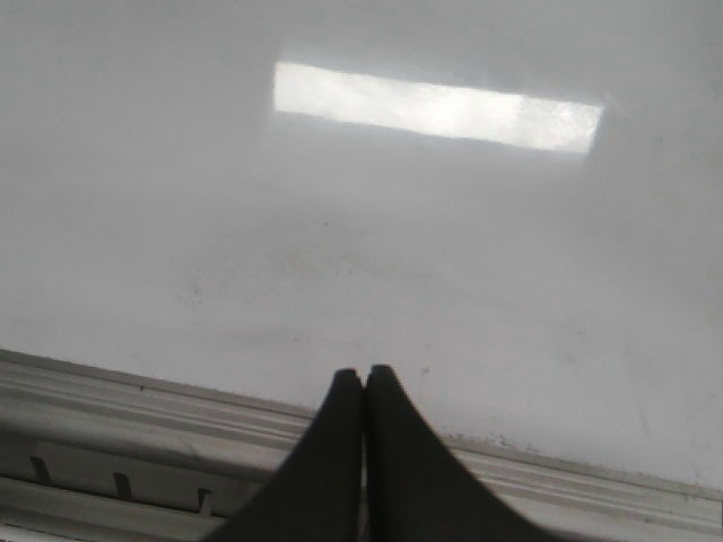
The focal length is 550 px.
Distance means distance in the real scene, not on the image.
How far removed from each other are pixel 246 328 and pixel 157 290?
0.032 m

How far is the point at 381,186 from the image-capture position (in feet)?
0.643

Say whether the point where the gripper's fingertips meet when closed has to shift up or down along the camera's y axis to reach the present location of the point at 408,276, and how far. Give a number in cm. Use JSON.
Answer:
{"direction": "up", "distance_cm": 2.6}

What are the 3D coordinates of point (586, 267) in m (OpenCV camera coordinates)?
(0.078, 0.003, 0.197)

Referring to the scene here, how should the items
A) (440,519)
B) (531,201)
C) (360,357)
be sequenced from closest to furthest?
(440,519)
(360,357)
(531,201)

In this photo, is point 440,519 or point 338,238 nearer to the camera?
point 440,519

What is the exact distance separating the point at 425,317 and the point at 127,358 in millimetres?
95

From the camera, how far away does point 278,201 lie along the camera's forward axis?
19.5cm

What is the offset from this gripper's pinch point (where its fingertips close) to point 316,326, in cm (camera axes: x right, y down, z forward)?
(-1.7, -1.0, 6.4)

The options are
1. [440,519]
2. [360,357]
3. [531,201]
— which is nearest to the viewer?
[440,519]

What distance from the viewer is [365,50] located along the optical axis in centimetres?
19.6

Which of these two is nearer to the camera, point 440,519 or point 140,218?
point 440,519

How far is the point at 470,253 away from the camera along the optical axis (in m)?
0.194

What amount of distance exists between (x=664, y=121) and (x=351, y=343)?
0.456ft

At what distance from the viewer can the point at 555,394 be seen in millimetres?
180

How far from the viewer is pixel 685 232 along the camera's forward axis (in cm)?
19.8

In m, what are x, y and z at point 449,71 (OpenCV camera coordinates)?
(0.030, -0.067, 0.199)

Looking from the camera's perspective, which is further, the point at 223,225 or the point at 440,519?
the point at 223,225

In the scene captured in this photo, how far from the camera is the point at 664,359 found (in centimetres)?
18.6

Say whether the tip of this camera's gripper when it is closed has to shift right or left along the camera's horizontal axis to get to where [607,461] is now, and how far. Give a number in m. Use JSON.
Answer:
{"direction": "right", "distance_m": 0.074}

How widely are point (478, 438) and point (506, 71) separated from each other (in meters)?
0.128

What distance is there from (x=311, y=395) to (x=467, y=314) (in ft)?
0.193

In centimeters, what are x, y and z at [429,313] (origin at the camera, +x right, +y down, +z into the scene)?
(2.2, 1.8, 18.6)

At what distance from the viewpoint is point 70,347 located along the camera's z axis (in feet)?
0.554

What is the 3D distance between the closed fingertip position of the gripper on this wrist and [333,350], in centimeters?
6.2

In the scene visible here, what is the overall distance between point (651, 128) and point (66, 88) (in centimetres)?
20.4

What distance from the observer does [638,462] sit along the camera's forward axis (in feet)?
0.566
